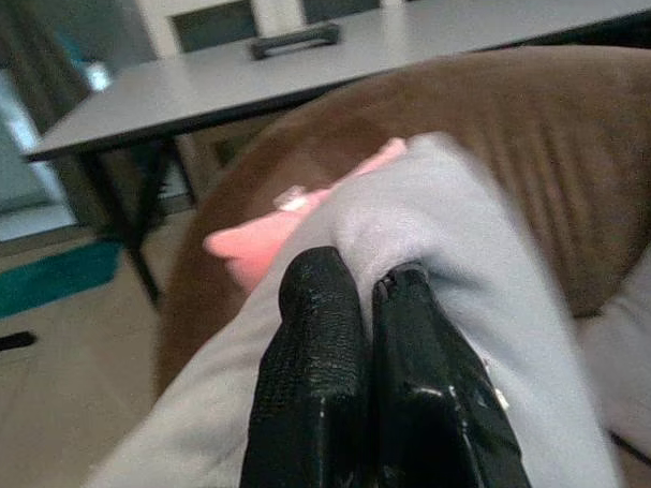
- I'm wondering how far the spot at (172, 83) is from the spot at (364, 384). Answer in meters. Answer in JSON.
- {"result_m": 0.982}
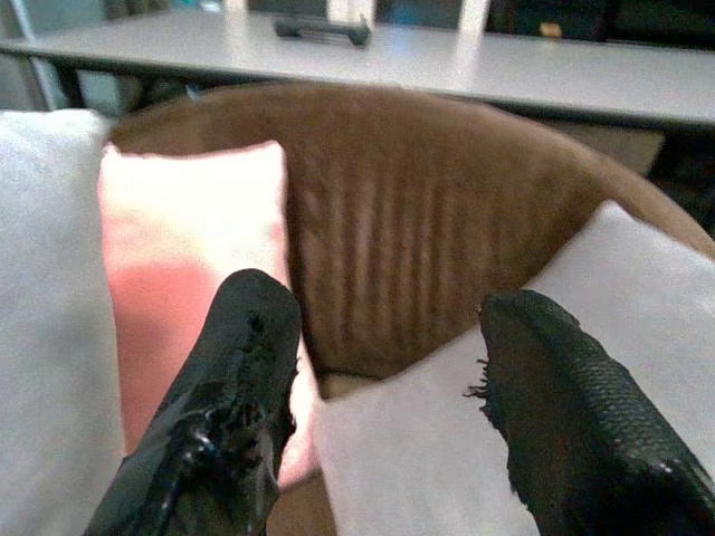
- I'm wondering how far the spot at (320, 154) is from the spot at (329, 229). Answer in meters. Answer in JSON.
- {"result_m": 0.097}
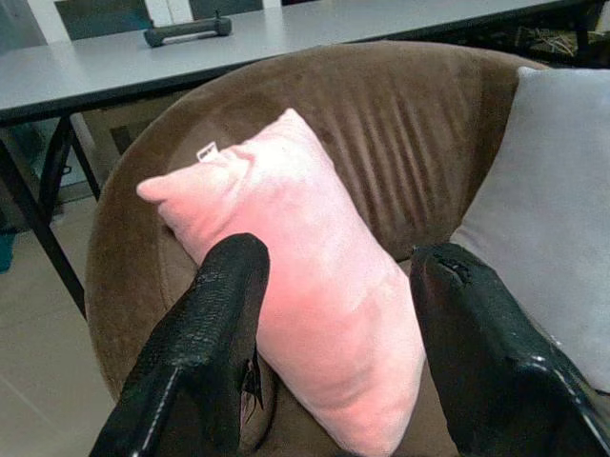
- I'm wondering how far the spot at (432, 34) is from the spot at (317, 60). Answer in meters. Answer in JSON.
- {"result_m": 0.336}
